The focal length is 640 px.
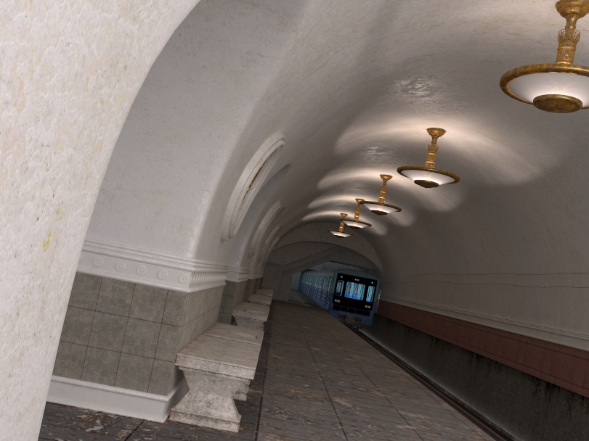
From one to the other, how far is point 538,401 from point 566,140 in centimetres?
527

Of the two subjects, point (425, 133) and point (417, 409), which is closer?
point (417, 409)

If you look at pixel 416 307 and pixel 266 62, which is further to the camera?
pixel 416 307

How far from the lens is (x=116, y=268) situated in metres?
4.82

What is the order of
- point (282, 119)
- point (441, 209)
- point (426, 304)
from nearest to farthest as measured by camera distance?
1. point (282, 119)
2. point (441, 209)
3. point (426, 304)

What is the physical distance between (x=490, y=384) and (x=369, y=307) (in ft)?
52.2

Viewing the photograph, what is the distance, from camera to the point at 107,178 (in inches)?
191

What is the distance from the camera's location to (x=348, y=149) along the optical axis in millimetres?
11561

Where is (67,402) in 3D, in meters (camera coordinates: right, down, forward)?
(-1.67, 1.34, 4.72)

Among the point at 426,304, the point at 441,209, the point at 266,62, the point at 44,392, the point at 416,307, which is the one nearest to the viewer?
the point at 44,392

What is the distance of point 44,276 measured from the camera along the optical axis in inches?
72.2

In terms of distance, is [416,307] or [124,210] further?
[416,307]

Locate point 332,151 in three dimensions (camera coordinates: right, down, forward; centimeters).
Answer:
(65, -119, 1107)

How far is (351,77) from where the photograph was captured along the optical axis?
668 cm

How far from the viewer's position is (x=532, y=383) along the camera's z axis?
11.8m

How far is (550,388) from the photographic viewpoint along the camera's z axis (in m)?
11.1

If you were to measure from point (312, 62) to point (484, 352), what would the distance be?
11108 mm

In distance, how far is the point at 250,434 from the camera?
192 inches

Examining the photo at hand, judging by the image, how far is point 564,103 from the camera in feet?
17.7

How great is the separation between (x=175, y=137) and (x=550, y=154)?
634cm

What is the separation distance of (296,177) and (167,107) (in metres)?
6.94

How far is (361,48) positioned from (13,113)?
4.74 meters

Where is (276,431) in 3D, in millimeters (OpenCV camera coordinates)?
(-145, 1687, 5084)
